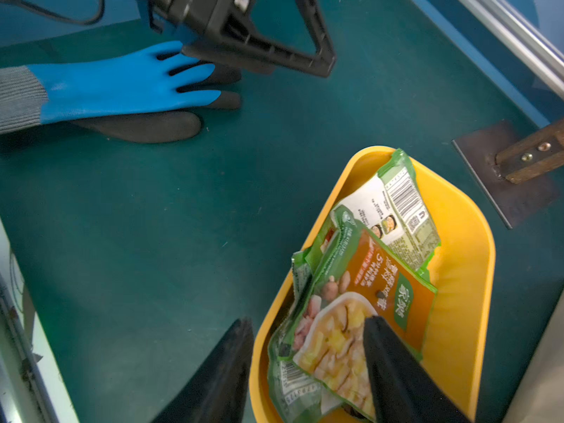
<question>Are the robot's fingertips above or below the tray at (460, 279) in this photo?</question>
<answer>Below.</answer>
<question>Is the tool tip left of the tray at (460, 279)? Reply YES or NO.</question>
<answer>YES.</answer>
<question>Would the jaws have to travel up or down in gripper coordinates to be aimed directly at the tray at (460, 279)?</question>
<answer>Down.</answer>
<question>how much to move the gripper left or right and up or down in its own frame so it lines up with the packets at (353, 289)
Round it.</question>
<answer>4 cm right / 6 cm down.</answer>
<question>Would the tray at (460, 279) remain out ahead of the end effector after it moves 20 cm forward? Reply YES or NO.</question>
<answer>NO.</answer>
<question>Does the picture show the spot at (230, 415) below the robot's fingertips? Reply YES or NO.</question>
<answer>YES.</answer>
